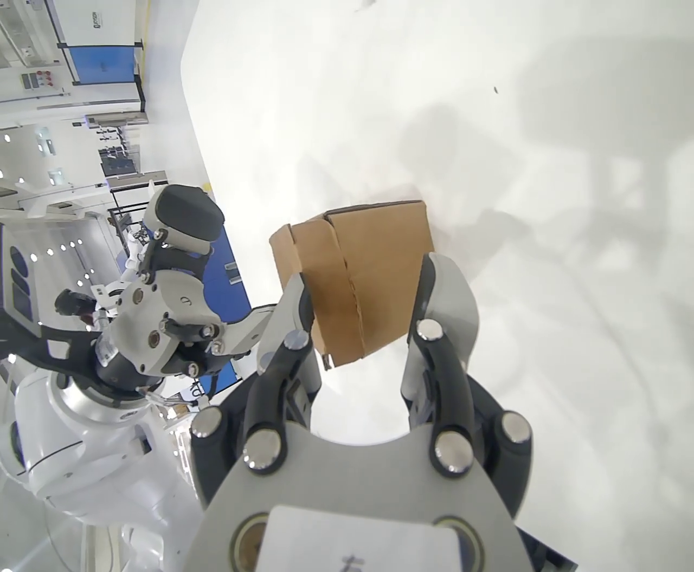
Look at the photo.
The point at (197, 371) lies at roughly 168 millimetres from the camera.
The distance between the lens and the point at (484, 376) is 188 millimetres.
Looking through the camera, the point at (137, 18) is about 3069 millimetres away.
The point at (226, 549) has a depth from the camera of 43 millimetres.
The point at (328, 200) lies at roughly 256 millimetres from the camera.
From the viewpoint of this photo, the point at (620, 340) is 121 millimetres away.
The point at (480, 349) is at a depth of 183 millimetres.
